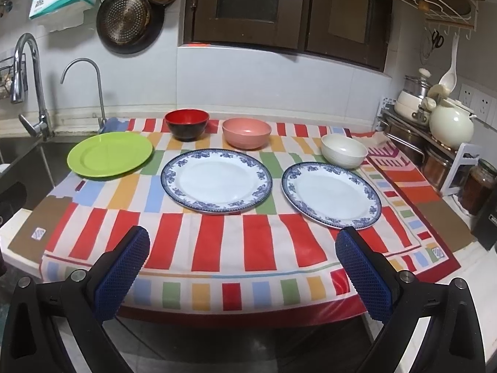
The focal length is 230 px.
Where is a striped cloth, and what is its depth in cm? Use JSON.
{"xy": [260, 266], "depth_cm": 26.4}
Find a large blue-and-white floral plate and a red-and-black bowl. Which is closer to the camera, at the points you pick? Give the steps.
Large blue-and-white floral plate: at (211, 181), depth ≈ 41.7 cm
Red-and-black bowl: at (183, 126), depth ≈ 50.3 cm
Depths: 41.7 < 50.3
Answer: large blue-and-white floral plate
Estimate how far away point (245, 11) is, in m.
0.55
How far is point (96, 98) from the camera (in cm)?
59.9
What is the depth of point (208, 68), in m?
0.60
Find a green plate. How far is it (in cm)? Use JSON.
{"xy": [107, 154], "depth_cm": 45.2}
